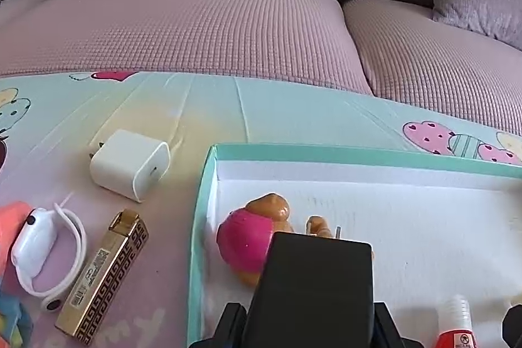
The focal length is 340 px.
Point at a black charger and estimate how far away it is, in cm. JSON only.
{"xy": [311, 313], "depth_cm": 10.4}
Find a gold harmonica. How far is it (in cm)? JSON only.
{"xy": [92, 293], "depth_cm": 15.0}
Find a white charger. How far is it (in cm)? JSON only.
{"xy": [129, 162], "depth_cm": 19.8}
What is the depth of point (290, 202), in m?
0.22
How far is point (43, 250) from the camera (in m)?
0.17
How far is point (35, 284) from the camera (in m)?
0.16
